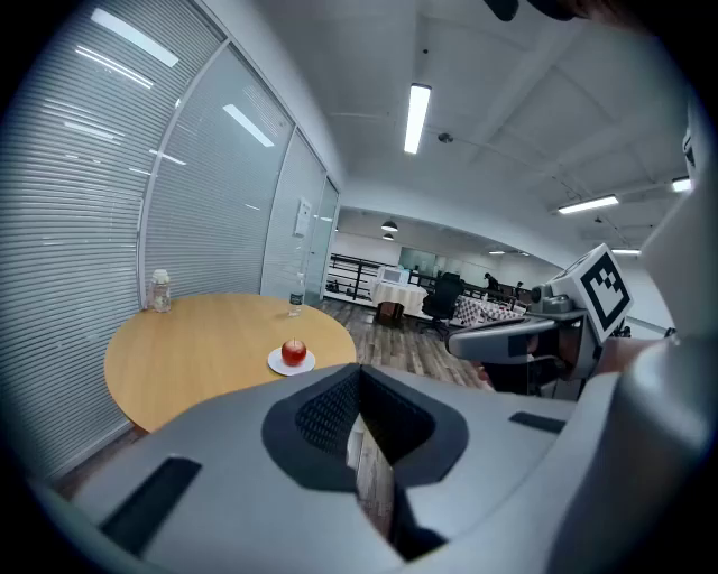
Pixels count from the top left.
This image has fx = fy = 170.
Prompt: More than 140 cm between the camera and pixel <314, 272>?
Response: yes

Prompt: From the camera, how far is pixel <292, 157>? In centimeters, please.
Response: 145.3 cm

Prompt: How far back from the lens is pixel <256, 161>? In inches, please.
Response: 41.2 in

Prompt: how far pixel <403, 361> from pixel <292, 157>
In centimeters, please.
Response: 260.3 cm

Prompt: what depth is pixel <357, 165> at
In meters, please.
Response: 3.185 m

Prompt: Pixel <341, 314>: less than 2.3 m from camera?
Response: no

